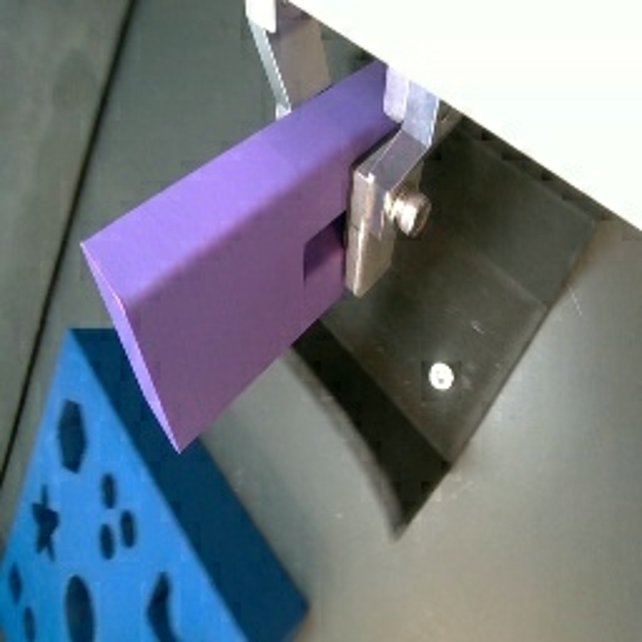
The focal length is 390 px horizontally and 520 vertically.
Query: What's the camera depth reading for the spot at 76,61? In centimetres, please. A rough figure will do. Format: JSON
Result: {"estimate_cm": 34}
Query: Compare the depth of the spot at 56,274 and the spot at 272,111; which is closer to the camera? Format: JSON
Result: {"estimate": "spot at 272,111"}
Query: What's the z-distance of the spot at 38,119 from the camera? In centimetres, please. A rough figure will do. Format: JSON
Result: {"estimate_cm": 35}
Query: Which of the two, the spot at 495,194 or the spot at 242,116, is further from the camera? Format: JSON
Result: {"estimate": "spot at 242,116"}
